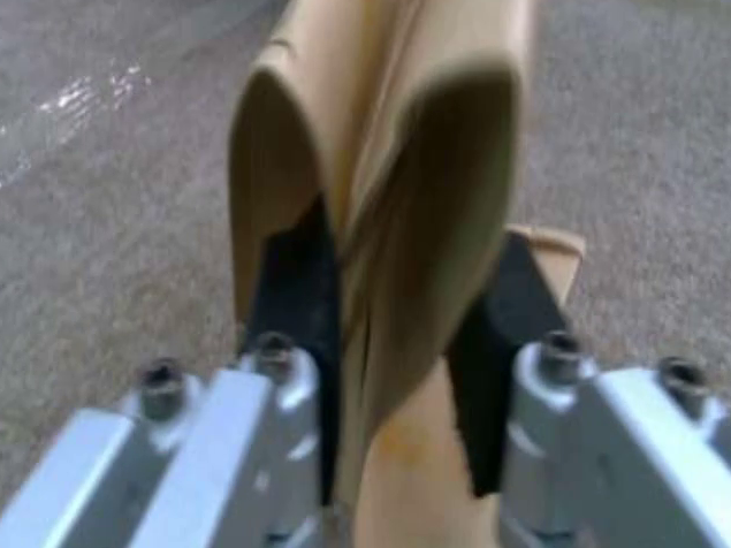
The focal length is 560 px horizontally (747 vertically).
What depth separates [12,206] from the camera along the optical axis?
0.750ft

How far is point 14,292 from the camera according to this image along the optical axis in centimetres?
19.7

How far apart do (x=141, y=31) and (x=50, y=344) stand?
218 millimetres

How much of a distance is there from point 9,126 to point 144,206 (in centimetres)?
10.1

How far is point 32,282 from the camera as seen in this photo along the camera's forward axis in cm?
20.1

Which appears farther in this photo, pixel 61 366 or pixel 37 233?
pixel 37 233

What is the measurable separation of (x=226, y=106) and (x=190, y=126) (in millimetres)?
22

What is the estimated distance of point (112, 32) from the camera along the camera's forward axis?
34.4cm

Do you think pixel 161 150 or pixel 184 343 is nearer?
pixel 184 343

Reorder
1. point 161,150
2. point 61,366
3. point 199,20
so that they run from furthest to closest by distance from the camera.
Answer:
1. point 199,20
2. point 161,150
3. point 61,366

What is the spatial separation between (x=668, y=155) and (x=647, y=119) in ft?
0.099

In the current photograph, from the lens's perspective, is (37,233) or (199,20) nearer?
(37,233)

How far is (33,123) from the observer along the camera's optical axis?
0.897 feet

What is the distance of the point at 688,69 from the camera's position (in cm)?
35.1

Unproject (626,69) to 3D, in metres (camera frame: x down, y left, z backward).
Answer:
(-0.095, -0.160, -0.347)

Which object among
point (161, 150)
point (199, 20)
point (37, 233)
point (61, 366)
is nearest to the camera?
point (61, 366)

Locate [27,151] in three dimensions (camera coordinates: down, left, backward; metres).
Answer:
(-0.044, 0.162, -0.256)

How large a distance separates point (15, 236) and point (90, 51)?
0.476 ft

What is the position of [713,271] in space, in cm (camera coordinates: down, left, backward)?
(-0.1, -13.8, -22.9)

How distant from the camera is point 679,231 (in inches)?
9.62

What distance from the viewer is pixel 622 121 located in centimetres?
30.4

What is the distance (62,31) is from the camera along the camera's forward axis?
346 millimetres

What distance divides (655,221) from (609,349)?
0.072 metres
